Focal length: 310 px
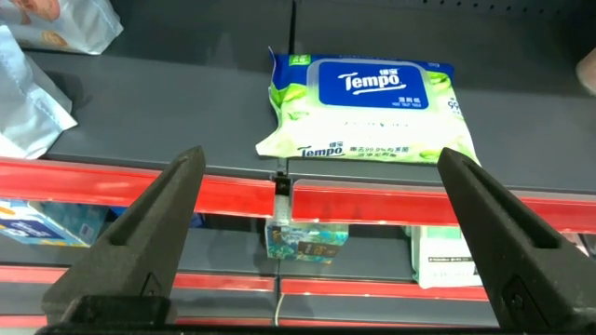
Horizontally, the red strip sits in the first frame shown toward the left.
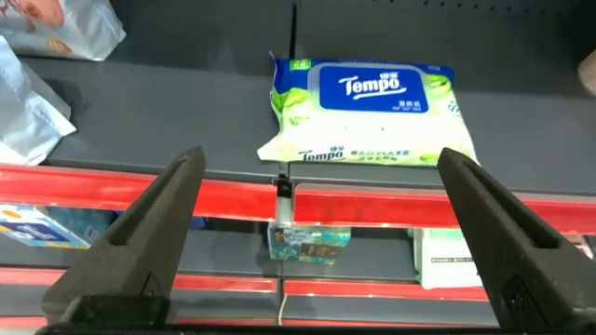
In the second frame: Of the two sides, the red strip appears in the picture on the left.
